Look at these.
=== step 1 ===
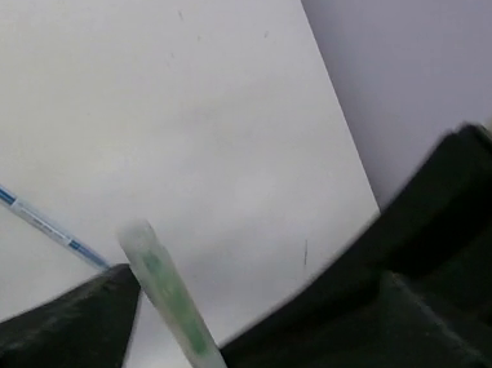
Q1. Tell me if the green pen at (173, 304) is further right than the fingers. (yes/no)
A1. No

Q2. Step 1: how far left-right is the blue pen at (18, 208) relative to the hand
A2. Left 0.174m

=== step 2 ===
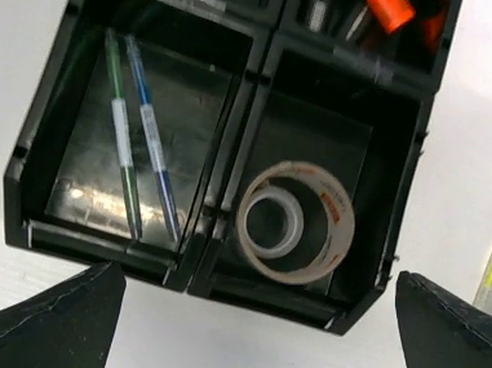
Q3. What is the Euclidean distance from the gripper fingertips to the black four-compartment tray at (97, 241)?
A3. 0.206m

